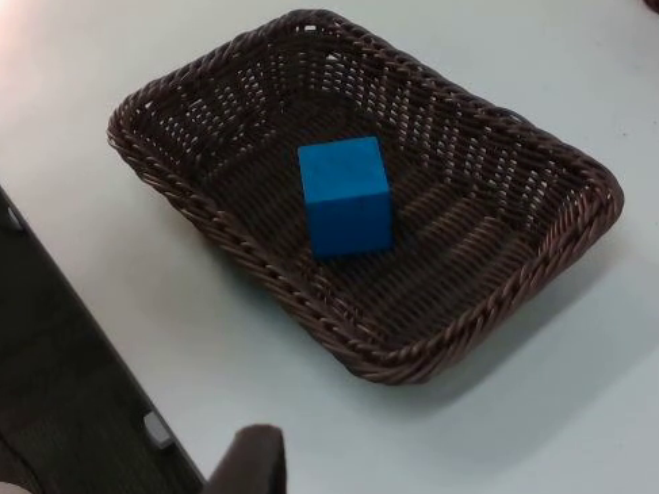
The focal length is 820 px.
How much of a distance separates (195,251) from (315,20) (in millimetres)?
195

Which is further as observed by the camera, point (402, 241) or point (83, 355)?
point (83, 355)

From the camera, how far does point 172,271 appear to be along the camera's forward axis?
0.525 m

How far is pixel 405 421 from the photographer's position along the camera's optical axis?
441mm

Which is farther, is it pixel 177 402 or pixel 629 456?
pixel 177 402

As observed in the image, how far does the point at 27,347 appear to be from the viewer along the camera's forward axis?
143.3 centimetres

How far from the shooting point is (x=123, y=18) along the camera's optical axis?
2.404 ft

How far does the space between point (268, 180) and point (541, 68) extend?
23.9 centimetres

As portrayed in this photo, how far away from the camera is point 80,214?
1.859 ft

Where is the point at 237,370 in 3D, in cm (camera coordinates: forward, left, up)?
(47.1, 5.3, -7.1)

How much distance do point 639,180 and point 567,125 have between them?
7.0cm

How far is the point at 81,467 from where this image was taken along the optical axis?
126.9cm

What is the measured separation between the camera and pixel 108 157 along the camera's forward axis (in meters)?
0.605

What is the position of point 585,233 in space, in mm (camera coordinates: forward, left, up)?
(439, -135, 7)

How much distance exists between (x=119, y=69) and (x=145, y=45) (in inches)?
1.42

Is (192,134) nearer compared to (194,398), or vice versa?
(194,398)

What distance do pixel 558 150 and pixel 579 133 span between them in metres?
0.116

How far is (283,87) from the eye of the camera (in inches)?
24.04

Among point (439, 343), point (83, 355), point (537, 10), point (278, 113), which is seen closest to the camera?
point (439, 343)

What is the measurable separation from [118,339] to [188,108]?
174 mm

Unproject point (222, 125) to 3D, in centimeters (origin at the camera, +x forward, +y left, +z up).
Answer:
(58.9, 7.6, 8.7)

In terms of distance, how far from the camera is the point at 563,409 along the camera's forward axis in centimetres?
44.1

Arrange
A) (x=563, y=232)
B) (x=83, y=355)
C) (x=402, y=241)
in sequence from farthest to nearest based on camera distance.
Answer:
(x=83, y=355), (x=402, y=241), (x=563, y=232)
